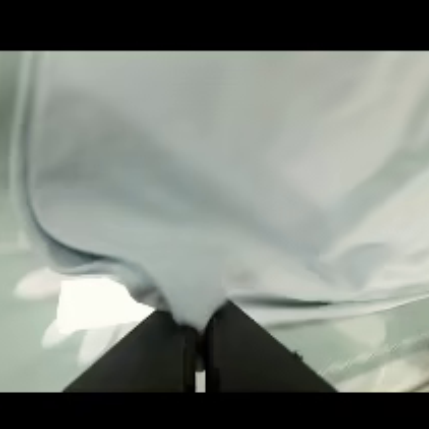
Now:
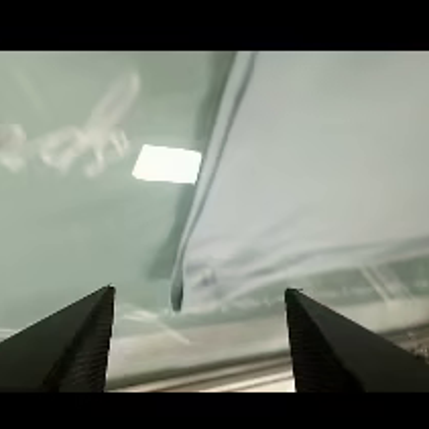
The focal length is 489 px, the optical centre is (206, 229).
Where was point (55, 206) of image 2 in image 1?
out of view
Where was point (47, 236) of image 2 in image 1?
out of view
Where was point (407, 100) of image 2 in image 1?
[213, 160]
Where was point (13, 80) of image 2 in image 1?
out of view
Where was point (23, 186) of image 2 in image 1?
out of view
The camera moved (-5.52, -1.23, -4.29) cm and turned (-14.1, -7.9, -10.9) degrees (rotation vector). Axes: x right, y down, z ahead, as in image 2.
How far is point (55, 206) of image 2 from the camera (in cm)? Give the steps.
Match in image 1: out of view, so can't triangulate
Estimated depth: about 20.0 cm
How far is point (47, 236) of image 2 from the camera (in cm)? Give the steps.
Match in image 1: out of view, so can't triangulate
Estimated depth: about 20.9 cm
